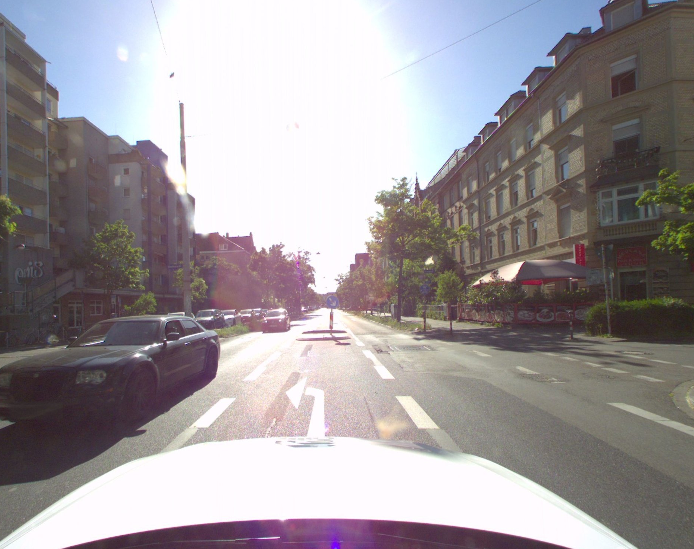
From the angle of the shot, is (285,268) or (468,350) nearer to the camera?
(468,350)

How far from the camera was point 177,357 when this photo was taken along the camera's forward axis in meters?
5.91

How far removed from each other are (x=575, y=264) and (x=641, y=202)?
4760mm

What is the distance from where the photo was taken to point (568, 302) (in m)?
19.7

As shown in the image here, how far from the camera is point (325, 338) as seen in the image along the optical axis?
611 inches

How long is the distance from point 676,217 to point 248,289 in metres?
64.3

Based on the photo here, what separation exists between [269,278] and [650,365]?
3160 cm

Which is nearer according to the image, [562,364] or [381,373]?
[381,373]

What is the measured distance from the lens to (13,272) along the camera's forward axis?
64.1ft

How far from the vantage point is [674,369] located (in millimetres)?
8441

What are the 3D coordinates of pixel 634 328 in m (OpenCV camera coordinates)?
(10.20, 1.99, 14.45)

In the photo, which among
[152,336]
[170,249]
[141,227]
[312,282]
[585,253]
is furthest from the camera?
[312,282]

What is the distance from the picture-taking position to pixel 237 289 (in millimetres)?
59768

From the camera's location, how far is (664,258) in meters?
21.0

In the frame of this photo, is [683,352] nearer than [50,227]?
Yes

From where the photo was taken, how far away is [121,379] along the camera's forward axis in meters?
4.48

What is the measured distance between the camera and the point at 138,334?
6.93m

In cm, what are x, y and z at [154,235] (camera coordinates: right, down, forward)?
(-2686, -538, 4735)

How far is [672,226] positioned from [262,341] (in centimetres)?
1820

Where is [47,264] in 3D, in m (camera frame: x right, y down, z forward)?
(-20.68, -0.74, 22.34)

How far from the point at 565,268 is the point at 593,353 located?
42.1 ft

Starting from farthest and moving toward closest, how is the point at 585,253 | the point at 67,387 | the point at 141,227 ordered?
the point at 141,227 > the point at 585,253 > the point at 67,387

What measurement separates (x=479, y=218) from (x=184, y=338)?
36164mm
